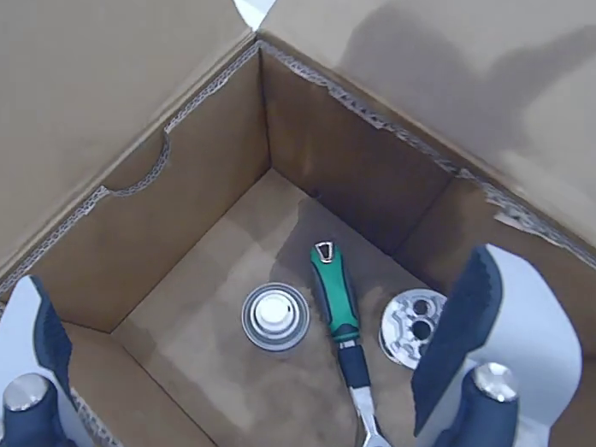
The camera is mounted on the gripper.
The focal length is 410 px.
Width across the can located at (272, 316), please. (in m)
0.056m.

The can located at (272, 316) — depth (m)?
0.325m.

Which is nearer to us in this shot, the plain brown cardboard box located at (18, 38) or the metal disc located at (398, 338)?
The plain brown cardboard box.

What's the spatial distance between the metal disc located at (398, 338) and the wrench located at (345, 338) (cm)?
4.7cm.

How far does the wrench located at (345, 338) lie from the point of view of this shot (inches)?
12.8in.

